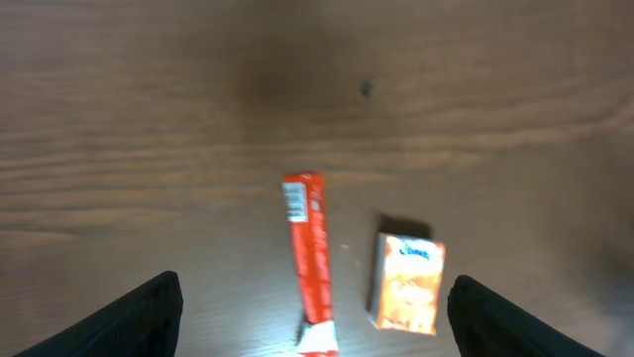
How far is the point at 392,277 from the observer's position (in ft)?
0.826

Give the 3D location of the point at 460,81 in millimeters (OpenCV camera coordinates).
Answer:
(134, -93, 306)

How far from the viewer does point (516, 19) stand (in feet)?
1.045

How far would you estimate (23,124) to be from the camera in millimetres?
261

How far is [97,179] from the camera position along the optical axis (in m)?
0.263

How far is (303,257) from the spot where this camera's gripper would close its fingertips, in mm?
178

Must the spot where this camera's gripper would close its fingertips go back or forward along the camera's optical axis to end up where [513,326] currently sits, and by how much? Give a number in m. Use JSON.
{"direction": "back", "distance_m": 0.029}

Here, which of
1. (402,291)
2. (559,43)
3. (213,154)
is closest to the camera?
(402,291)

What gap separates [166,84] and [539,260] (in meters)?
0.374

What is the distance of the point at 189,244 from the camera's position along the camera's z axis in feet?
0.875

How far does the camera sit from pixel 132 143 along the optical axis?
0.269 metres

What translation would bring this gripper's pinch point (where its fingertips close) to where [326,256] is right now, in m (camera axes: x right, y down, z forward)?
(0.007, 0.032, 0.181)

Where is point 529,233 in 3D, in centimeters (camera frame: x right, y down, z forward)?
(19.8, 5.1, 30.0)

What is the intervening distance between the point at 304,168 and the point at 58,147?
0.203m

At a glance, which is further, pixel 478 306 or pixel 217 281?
pixel 217 281

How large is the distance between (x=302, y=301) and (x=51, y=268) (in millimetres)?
203

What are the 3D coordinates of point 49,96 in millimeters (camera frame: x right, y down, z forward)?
(-225, -68, 265)

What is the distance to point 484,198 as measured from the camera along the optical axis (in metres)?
0.298

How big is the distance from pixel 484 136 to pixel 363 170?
0.123 m

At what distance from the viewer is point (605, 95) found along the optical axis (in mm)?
322

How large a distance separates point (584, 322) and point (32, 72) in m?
0.538

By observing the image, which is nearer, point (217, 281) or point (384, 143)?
point (217, 281)

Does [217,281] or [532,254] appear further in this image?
[532,254]

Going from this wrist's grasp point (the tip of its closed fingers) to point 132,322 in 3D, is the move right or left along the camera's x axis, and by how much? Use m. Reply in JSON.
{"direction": "left", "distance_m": 0.040}

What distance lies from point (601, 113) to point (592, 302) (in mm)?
186

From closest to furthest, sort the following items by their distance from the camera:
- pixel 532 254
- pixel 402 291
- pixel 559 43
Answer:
1. pixel 402 291
2. pixel 532 254
3. pixel 559 43

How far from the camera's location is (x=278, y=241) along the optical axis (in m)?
0.275
